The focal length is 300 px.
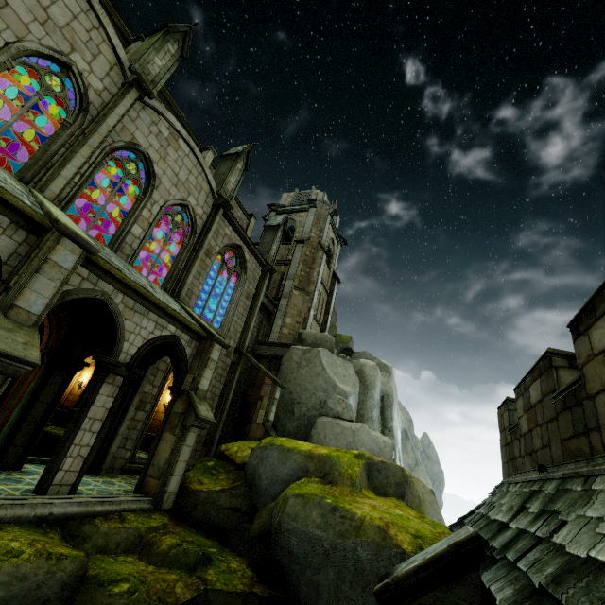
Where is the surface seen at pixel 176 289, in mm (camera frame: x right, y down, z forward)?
(-5723, -579, 13719)

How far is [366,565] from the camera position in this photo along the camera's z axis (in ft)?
20.4

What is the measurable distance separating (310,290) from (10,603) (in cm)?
2074

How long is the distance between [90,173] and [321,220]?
1955 centimetres

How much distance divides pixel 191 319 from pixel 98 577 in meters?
7.58

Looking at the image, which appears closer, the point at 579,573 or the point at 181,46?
the point at 579,573

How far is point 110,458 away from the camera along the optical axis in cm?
1077

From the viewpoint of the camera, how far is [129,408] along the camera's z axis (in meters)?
11.4

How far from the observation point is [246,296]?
63.7 feet

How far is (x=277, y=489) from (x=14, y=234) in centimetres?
965

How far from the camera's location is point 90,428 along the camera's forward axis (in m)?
7.98

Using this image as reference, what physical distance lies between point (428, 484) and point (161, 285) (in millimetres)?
68621

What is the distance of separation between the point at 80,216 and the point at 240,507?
22471 mm

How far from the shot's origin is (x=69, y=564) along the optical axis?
17.3 feet

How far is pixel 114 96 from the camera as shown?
10906 millimetres

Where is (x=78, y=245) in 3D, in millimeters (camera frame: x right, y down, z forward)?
(-5150, -1318, 6969)

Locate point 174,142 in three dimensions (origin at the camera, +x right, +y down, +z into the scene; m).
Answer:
(-5.84, -7.31, 13.80)

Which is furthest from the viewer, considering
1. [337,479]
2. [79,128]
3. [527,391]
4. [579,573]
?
[79,128]

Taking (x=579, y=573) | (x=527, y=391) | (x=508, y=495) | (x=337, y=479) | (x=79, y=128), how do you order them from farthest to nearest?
1. (x=79, y=128)
2. (x=337, y=479)
3. (x=527, y=391)
4. (x=508, y=495)
5. (x=579, y=573)

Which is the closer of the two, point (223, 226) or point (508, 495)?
point (508, 495)

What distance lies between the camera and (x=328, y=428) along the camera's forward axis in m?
15.4

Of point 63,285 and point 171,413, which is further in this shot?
point 171,413

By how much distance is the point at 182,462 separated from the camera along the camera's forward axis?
32.2ft
